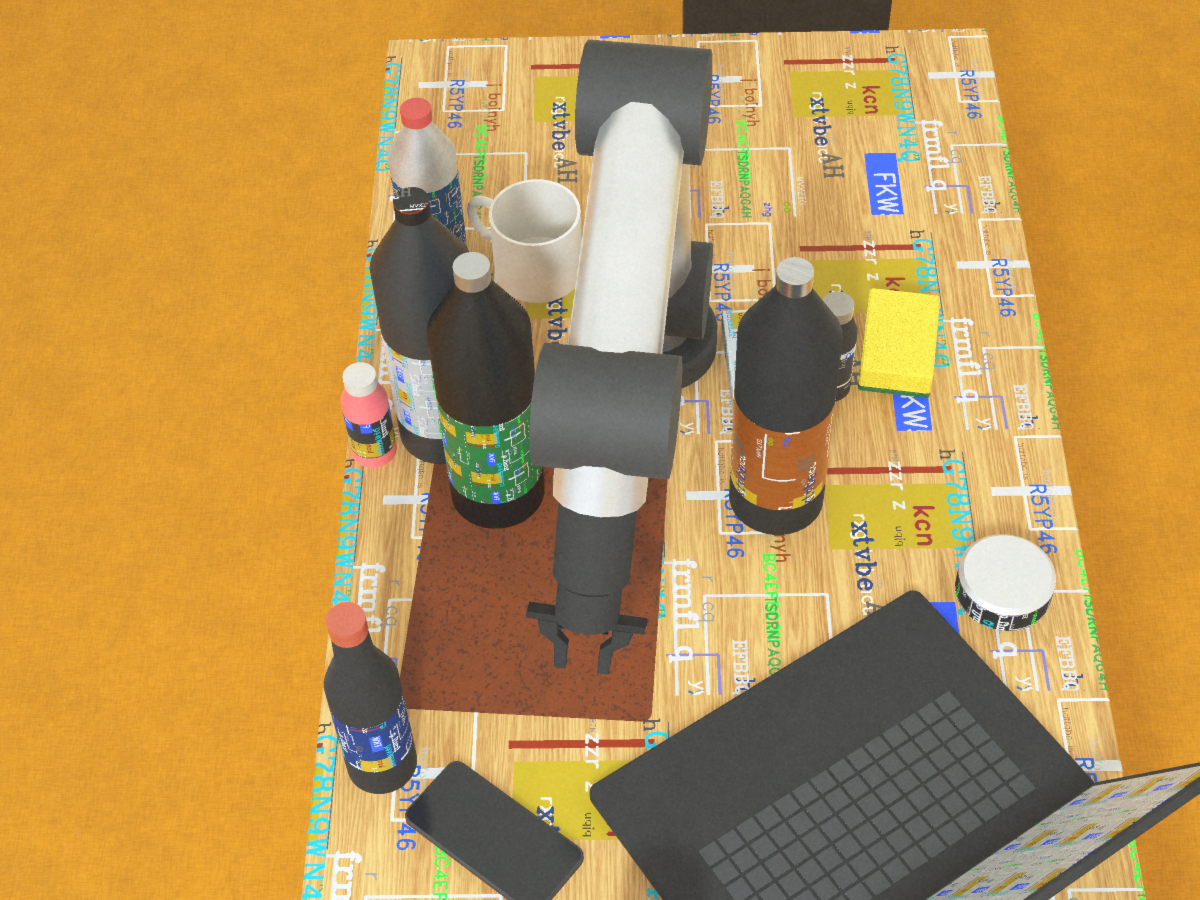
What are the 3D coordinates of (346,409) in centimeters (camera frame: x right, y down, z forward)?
(-23.2, -3.7, 172.6)

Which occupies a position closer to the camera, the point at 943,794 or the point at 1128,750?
the point at 943,794

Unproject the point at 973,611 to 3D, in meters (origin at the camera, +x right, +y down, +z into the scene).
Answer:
(0.328, 0.142, 1.656)

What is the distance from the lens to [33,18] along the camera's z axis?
3.208m

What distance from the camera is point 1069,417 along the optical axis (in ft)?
8.662

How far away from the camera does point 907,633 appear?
5.410 ft

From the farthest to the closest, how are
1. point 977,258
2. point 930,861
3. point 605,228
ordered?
point 977,258, point 930,861, point 605,228

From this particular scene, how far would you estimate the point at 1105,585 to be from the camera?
2.473 meters

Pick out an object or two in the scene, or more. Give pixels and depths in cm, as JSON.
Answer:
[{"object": "bottle", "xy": [784, 404], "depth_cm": 157.4}]

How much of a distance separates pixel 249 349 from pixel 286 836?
30.85 inches

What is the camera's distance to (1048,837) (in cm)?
145.2

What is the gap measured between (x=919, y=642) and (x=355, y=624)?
1.700 feet

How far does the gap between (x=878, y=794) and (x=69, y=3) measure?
2.281 meters

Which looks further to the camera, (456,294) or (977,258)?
(977,258)

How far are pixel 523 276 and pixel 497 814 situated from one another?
0.571m

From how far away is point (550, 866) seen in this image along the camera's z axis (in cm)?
153.1

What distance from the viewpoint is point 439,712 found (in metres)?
1.627

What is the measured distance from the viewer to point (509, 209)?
75.13 inches
